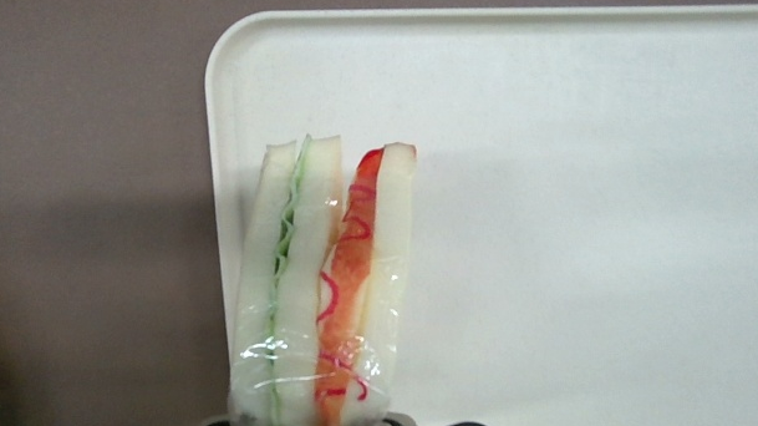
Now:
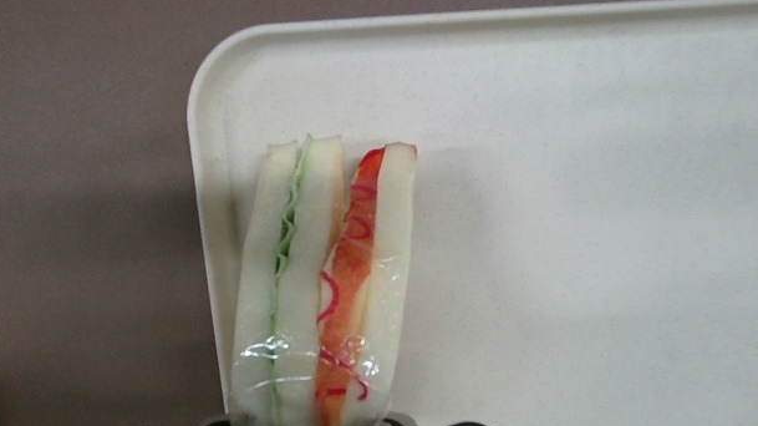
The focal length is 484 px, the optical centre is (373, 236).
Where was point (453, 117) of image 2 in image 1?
[417, 92]
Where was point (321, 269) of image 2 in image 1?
moved
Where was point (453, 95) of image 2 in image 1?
[417, 74]
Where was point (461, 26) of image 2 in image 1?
[424, 21]
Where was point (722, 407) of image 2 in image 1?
[621, 328]
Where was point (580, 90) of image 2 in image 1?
[515, 74]
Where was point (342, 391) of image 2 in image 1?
moved
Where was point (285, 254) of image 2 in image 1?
moved
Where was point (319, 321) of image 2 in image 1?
moved
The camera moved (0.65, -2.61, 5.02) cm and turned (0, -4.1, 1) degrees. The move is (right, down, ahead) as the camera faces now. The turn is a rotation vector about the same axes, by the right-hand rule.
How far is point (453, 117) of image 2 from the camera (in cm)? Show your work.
Match in image 1: (417, 92)
Lens distortion: small
Without the rotation = (417, 92) rotated by (0, 4.1, -1) degrees = (450, 90)
Shift in y = 90 - 117 = -27 px
Pixels from centre = 90 - 236 = -146 px
Depth = (focal length · move down - pixels from centre · move ahead) / shift = (484 · (-2.61) - (-146) · 5.02) / (-27) = (-1263.24 - (-732.92)) / (-27) = -530.32 / (-27) = 19.6 cm
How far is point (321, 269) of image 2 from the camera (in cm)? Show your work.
Match in image 1: it moved, so can't triangulate
Depth by eye ≈ 12.2 cm
